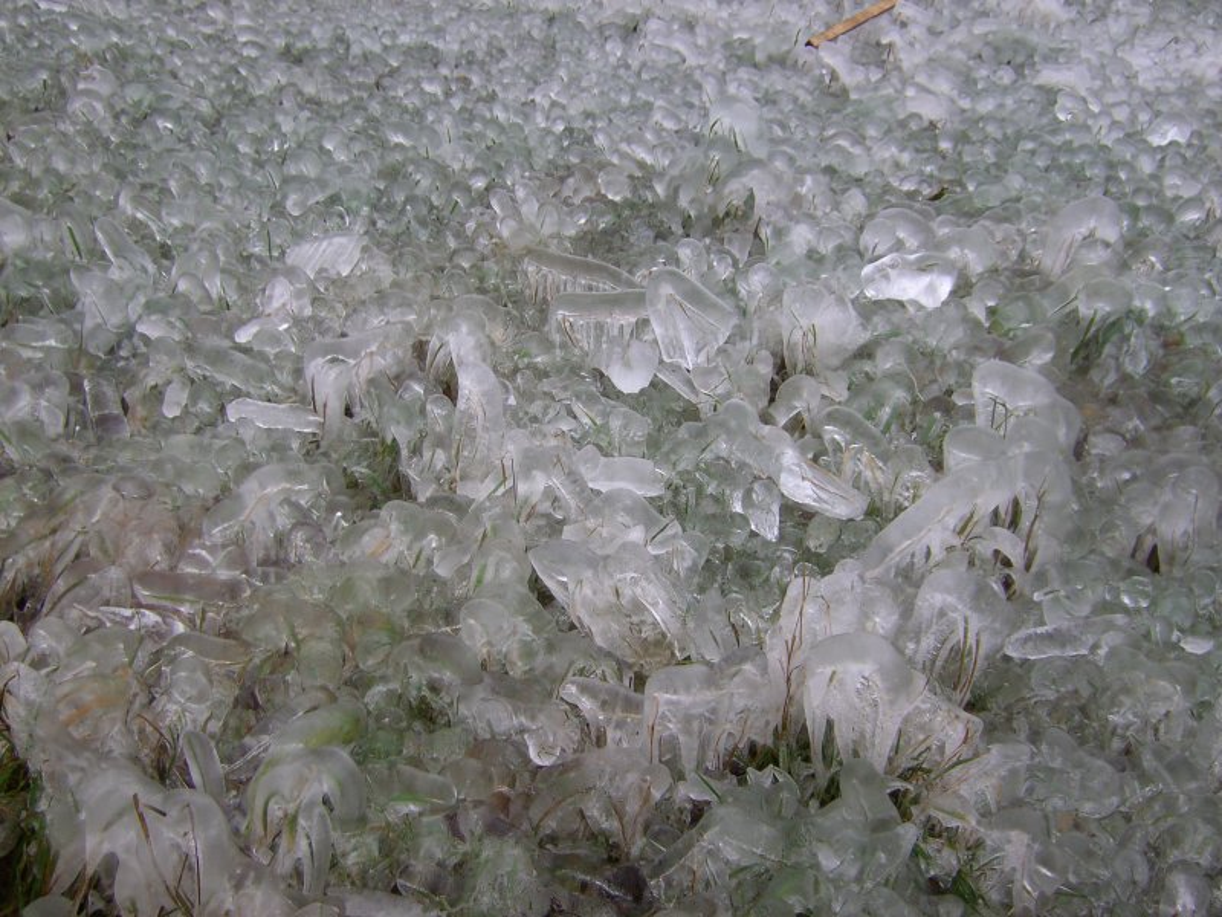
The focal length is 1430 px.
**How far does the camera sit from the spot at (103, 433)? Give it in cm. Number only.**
97.0

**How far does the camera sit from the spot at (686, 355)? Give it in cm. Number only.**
97.3

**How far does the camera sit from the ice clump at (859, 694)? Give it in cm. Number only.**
72.3

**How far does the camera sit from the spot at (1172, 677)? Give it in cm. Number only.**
76.3

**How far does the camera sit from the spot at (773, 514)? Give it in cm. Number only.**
88.4

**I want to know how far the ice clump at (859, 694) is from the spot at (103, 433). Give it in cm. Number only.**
54.9

